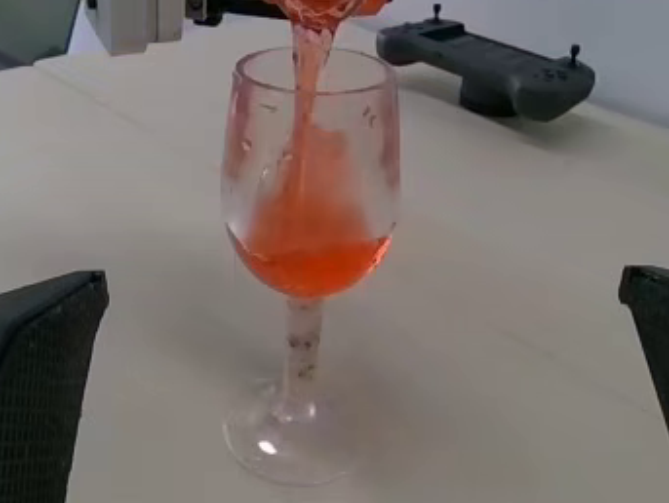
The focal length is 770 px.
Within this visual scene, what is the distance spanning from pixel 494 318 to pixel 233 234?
7.73 inches

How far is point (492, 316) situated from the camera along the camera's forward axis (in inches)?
17.36

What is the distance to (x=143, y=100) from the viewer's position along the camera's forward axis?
2.285 feet

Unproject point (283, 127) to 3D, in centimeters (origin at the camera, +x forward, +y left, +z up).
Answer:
(27.2, 1.8, 4.4)

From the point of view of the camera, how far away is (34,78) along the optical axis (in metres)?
0.727

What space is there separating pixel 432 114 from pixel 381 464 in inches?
17.24

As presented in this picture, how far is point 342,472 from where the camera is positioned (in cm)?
33.3

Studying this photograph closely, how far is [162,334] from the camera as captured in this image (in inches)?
15.81

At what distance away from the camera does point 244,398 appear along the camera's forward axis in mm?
366

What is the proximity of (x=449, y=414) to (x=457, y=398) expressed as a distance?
0.041 feet

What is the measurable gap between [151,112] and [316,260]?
42.8 centimetres

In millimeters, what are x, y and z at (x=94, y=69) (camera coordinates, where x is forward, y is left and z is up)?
(758, 242, 184)

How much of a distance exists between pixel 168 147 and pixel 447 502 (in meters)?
0.384

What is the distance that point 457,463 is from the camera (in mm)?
343

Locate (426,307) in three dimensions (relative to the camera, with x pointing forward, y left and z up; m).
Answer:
(0.443, -0.052, -0.031)

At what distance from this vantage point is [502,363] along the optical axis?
404mm

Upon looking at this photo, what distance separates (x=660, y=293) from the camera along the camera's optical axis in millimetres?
99

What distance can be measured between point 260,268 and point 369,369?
116mm
